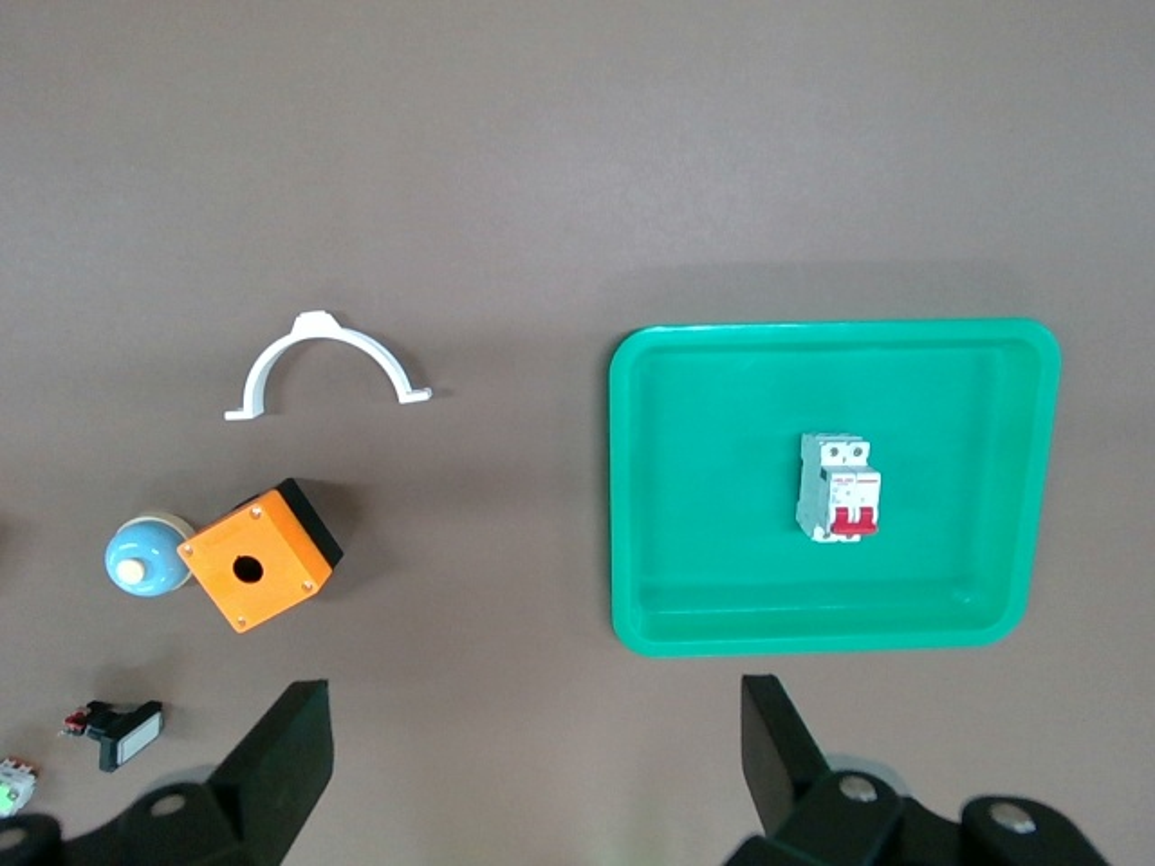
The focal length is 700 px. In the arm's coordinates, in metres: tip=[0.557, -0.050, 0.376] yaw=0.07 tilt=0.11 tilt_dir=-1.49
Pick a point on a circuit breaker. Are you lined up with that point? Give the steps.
Circuit breaker: pixel (840, 489)
Spot straight below the gripper: (561, 401)
Error right in the image ≈ 0.195 m
Error up in the image ≈ -0.054 m
Image right, in the arm's axes = (cos(yaw), sin(yaw)) = (cos(0.07), sin(0.07)) = (0.998, 0.070)
Image up, in the arm's axes = (-sin(yaw), cos(yaw)) = (-0.070, 0.998)
Move = error right · image right + error up · image up = 0.195 · (0.998, 0.070) + (-0.054) · (-0.070, 0.998) = (0.198, -0.040) m
New position = tip + move = (0.557, -0.050) + (0.198, -0.040) = (0.755, -0.090) m
Length of the move = √(0.198² + (-0.040)²) = 0.202 m
Lined up (within 0.02 m)? 0.202 ≥ 0.02, so no
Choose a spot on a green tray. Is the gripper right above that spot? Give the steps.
Green tray: pixel (722, 598)
Spot straight below the gripper: (561, 401)
Error right in the image ≈ 0.130 m
Error up in the image ≈ -0.166 m
Image right, in the arm's axes = (cos(yaw), sin(yaw)) = (cos(0.07), sin(0.07)) = (0.998, 0.070)
Image up, in the arm's axes = (-sin(yaw), cos(yaw)) = (-0.070, 0.998)
Move = error right · image right + error up · image up = 0.130 · (0.998, 0.070) + (-0.166) · (-0.070, 0.998) = (0.141, -0.157) m
New position = tip + move = (0.557, -0.050) + (0.141, -0.157) = (0.698, -0.207) m
Length of the move = √(0.141² + (-0.157)²) = 0.211 m
Lined up (within 0.02 m)? 0.211 ≥ 0.02, so no
